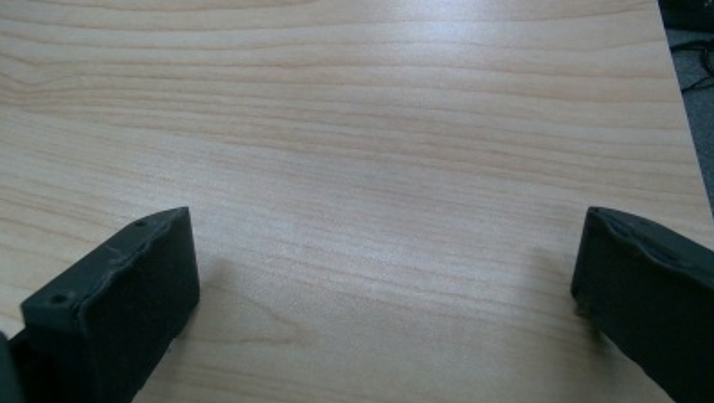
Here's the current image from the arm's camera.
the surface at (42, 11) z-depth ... 5.6 in
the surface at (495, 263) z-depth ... 3.9 in
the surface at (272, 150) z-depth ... 4.5 in
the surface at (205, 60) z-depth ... 5.1 in
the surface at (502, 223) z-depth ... 4.1 in
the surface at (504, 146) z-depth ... 4.5 in
